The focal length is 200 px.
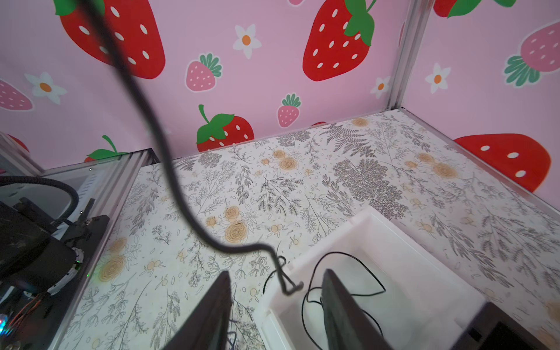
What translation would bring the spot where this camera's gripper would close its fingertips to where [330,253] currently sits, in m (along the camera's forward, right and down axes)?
(0.133, 0.063, 0.040)

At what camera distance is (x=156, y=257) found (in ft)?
1.05

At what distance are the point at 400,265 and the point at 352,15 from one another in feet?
1.61

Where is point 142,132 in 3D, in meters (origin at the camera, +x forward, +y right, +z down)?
(0.518, -0.355, -0.094)

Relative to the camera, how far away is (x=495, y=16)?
343mm

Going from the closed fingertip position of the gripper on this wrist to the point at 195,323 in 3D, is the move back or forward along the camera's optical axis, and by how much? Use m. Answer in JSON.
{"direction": "back", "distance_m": 0.031}

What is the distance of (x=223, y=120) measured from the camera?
1.774 feet

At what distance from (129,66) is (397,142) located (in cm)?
61.5

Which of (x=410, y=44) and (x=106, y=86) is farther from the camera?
(x=410, y=44)

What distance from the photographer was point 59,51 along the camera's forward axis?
387 millimetres

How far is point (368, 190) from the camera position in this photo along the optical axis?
363 millimetres

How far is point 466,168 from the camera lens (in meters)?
0.37

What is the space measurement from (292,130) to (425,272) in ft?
1.54

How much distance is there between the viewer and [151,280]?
0.963ft

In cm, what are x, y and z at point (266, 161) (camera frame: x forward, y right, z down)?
(45.6, -2.4, -1.9)

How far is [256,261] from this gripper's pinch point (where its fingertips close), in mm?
217

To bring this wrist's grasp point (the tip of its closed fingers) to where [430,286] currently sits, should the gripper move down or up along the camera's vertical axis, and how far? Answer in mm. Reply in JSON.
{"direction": "down", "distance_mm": 61}

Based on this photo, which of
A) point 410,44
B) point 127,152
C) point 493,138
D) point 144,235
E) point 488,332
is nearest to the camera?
point 488,332

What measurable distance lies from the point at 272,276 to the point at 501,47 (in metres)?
0.53

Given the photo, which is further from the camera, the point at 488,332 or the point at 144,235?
the point at 144,235

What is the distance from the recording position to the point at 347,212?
1.102 ft

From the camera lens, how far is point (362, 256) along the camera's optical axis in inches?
10.98

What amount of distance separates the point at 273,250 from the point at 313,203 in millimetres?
112

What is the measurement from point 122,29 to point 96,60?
3.47 inches

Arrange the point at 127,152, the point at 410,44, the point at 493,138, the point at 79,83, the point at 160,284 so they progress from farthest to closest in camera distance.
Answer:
the point at 127,152 → the point at 410,44 → the point at 79,83 → the point at 493,138 → the point at 160,284

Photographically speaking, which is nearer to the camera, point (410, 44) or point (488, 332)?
point (488, 332)

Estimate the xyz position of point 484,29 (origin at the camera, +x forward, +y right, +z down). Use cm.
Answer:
(36.2, 38.4, -24.3)
